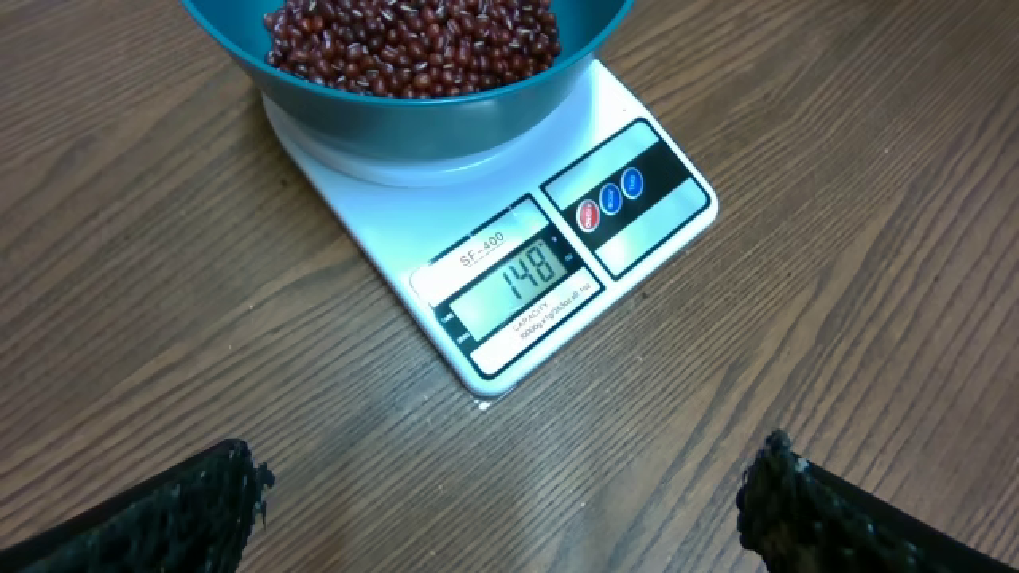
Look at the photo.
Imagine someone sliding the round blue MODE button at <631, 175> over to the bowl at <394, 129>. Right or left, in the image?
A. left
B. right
A

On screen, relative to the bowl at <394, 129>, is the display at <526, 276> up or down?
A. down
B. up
A

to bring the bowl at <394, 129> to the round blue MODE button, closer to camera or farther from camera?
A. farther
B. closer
A

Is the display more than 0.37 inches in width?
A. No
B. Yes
B

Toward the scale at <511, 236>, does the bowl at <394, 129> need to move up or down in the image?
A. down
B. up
A

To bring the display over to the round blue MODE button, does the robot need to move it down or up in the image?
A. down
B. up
B

